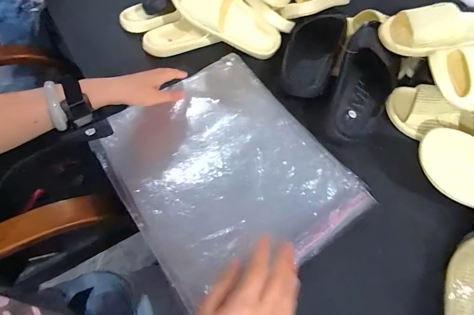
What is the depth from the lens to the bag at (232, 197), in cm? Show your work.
Edges: (191, 76), (299, 264)
Actual span across the line of sight ≈ 35.2 cm
Apparent span = √((299 − 191)² + (264 − 76)²) = 217 px
Focal length ≈ 310 px
Distance from the camera = focal length × actual span ÷ apparent span = 310 × 35.2 ÷ 217 = 50.3 cm
